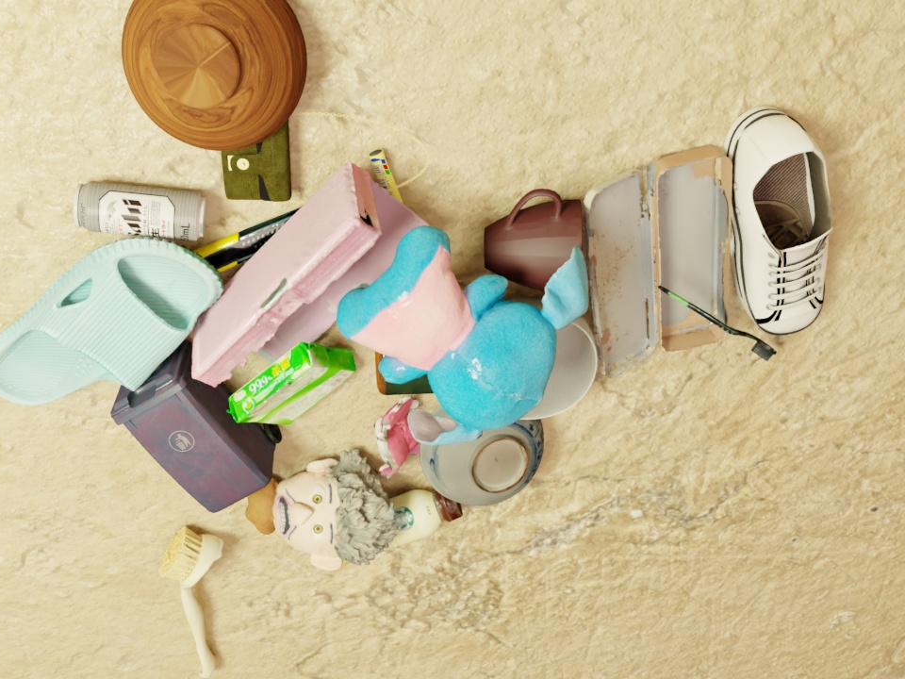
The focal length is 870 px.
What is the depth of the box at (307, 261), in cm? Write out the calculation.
Edges: (386, 192), (198, 381)
Physical size ≈ 24.4 cm
Apparent size = √((386 - 198)² + (381 - 192)²) = 267 px
Depth = focal length × physical size / apparent size = 870 × 24.4 / 267 = 79.5 cm
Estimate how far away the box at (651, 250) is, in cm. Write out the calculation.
Edges: (668, 153), (668, 350)
Physical size ≈ 19.4 cm
Apparent size = 350 - 153 = 197 px
Depth = focal length × physical size / apparent size = 870 × 19.4 / 197 = 85.7 cm
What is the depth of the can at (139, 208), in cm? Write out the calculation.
Edges: (75, 204), (204, 216)
Physical size ≈ 11.4 cm
Apparent size = √((204 - 75)² + (216 - 204)²) = 130 px
Depth = focal length × physical size / apparent size = 870 × 11.4 / 130 = 76.3 cm
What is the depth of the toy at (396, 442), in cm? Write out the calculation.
Edges: (413, 396), (386, 478)
Physical size ≈ 9.3 cm
Apparent size = √((413 - 386)² + (478 - 396)²) = 86 px
Depth = focal length × physical size / apparent size = 870 × 9.3 / 86 = 94.1 cm
